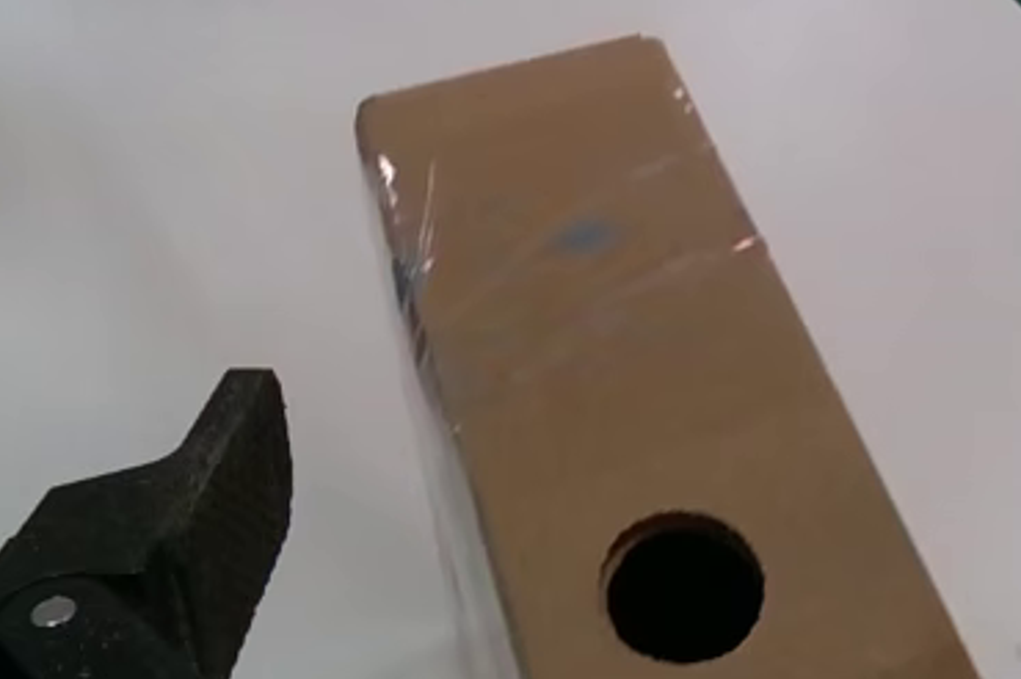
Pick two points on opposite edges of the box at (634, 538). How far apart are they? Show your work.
Actual size ~ 4.9 cm
Edges: (505, 601), (856, 432)
Size in pixels = sqrt((856 - 505)**2 + (601 - 432)**2) = 390 px
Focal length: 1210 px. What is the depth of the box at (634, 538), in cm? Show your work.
Depth = focal length * actual size / size in pixels = 1210 * 4.9 / 390 = 15.2 cm
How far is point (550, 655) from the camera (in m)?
0.141
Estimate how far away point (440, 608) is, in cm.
39.0
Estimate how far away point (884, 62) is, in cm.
50.3
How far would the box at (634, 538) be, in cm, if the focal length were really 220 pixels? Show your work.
Depth = focal length * actual size / size in pixels = 220 * 4.9 / 390 = 2.8 cm
